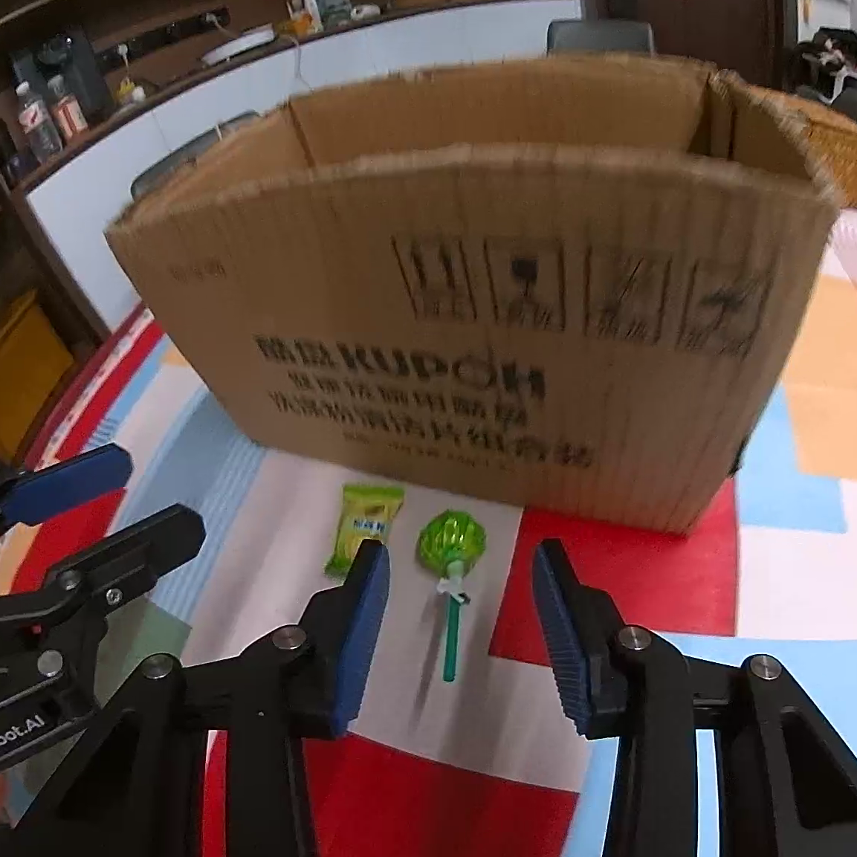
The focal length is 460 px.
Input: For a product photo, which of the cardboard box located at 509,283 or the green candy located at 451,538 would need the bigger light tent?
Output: the cardboard box
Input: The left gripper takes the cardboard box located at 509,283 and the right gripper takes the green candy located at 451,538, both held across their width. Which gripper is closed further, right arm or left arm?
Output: right arm
